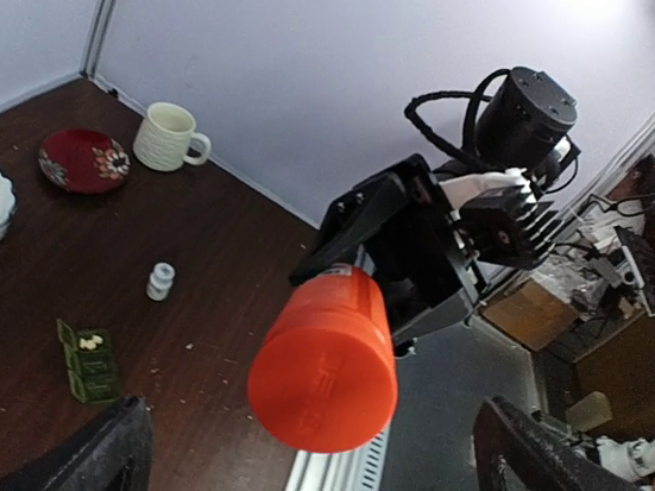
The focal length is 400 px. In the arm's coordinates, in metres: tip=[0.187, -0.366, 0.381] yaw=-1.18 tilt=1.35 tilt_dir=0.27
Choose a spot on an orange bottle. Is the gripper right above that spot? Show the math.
Orange bottle: at (323, 369)
Going straight down, the gripper lands: below the picture
Error right in the picture ≈ 0.011 m
Error up in the picture ≈ 0.027 m
Picture right, in the arm's axes = (cos(yaw), sin(yaw)) = (cos(-1.18), sin(-1.18)) = (0.381, -0.925)
Picture up, in the arm's axes = (-sin(yaw), cos(yaw)) = (0.925, 0.381)
Move = error right · picture right + error up · picture up = 0.011 · (0.381, -0.925) + 0.027 · (0.925, 0.381) = (0.029, 0.000) m
Goal = tip + move = (0.187, -0.366) + (0.029, 0.000) = (0.216, -0.366) m
Length of the move = √(0.029² + 0.000²) = 0.029 m
Lined up (within 0.02 m)? 0.029 ≥ 0.02, so no
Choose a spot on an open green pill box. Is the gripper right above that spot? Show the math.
Open green pill box: at (87, 359)
Going straight down, the gripper lands: below the picture
Error right in the picture ≈ -0.100 m
Error up in the picture ≈ 0.162 m
Picture right, in the arm's axes = (cos(yaw), sin(yaw)) = (cos(-1.18), sin(-1.18)) = (0.381, -0.925)
Picture up, in the arm's axes = (-sin(yaw), cos(yaw)) = (0.925, 0.381)
Move = error right · picture right + error up · picture up = -0.100 · (0.381, -0.925) + 0.162 · (0.925, 0.381) = (0.112, 0.154) m
Goal = tip + move = (0.187, -0.366) + (0.112, 0.154) = (0.299, -0.212) m
Length of the move = √(0.112² + 0.154²) = 0.190 m
Lined up (within 0.02 m)? 0.190 ≥ 0.02, so no
